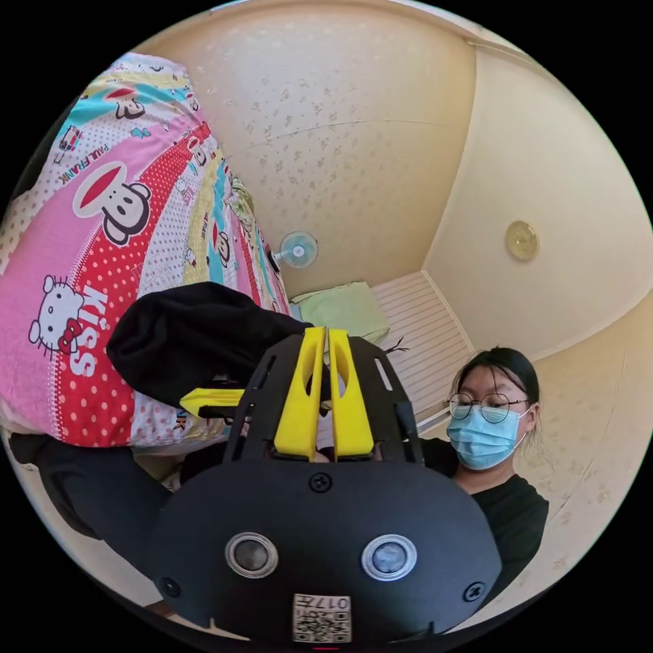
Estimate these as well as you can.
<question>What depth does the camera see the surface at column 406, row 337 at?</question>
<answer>288.0cm.</answer>
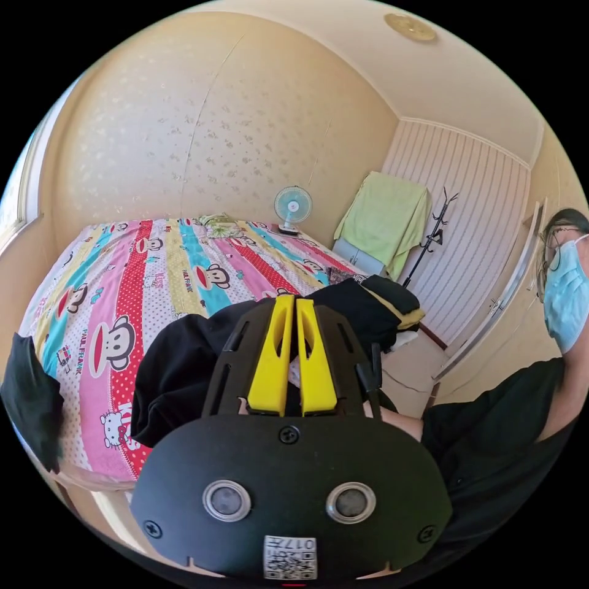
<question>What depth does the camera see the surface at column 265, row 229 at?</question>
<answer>163.5cm.</answer>
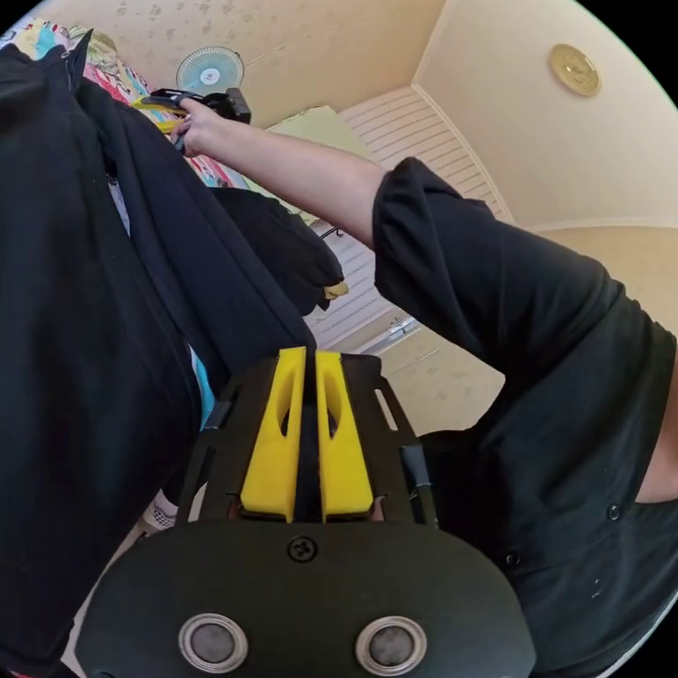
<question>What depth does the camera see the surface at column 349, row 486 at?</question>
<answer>6.4cm.</answer>
